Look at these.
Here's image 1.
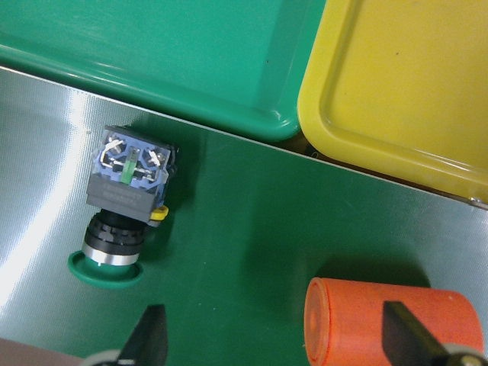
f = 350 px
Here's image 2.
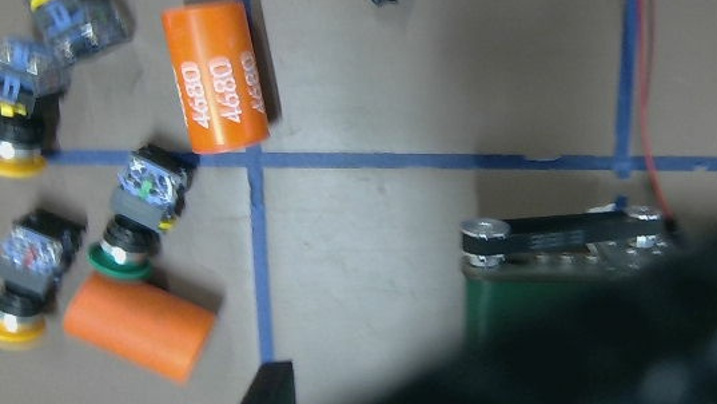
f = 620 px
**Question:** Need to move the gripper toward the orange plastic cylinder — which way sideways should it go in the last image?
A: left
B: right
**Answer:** A

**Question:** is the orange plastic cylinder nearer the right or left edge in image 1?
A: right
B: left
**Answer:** A

